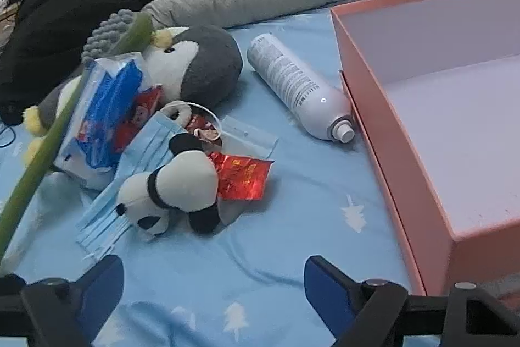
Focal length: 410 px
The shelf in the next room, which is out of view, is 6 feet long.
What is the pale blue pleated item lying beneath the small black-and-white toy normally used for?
It is a face mask, worn over the nose and mouth to help block germs and dust.
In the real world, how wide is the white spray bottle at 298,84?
about 0.057 metres
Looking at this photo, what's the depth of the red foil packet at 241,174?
about 0.412 metres
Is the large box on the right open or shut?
Open
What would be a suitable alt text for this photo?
A panda plush, a penguin plush, a face mask, packets and a spray can lie on a blue tree-patterned sheet beside an open pink box.
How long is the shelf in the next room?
The shelf in the next room is 6 feet long.
